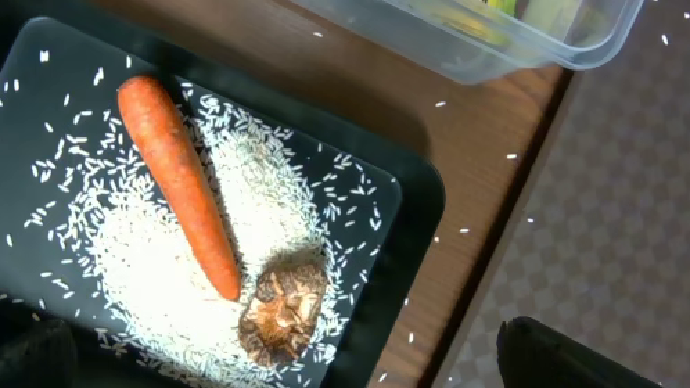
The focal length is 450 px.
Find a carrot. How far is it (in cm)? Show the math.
Pixel: (148, 111)
Endpoints: (130, 79), (240, 285)
Size in the image = √((240 − 130)² + (285 − 79)²) = 234 px
True size ≈ 12.9 cm
Distance from the camera = focal length × true size / size in the image = 450 × 12.9 / 234 = 24.8 cm
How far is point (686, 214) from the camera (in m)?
0.298
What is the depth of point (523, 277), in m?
0.285
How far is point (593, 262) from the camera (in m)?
0.290
